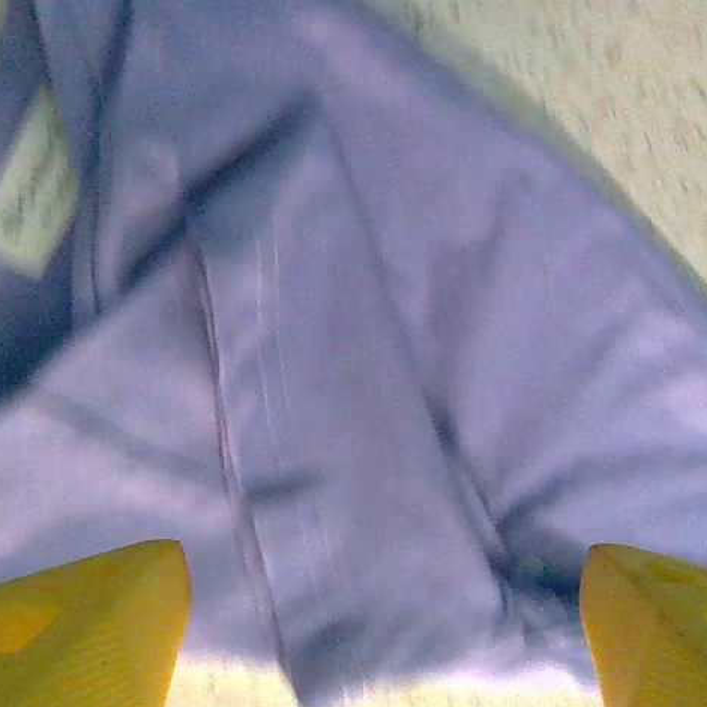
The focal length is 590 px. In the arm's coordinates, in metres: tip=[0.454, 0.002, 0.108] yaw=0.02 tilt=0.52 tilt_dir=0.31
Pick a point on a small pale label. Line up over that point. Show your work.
Small pale label: pixel (27, 203)
Going straight down, the gripper lands at: (231, 383)
Error right in the image ≈ -0.044 m
Error up in the image ≈ 0.053 m
Image right, in the arm's axes = (cos(yaw), sin(yaw)) = (cos(0.02), sin(0.02)) = (1.000, 0.020)
Image up, in the arm's axes = (-sin(yaw), cos(yaw)) = (-0.020, 1.000)
Move = error right × image right + error up × image up = -0.044 × (1.000, 0.020) + 0.053 × (-0.020, 1.000) = (-0.045, 0.052) m
Goal = tip + move = (0.454, 0.002) + (-0.045, 0.052) = (0.409, 0.054) m
Distance to move = √((-0.045)² + 0.052²) = 0.069 m
Lined up before the move (within 0.02 m)? 0.069 ≥ 0.02, so no
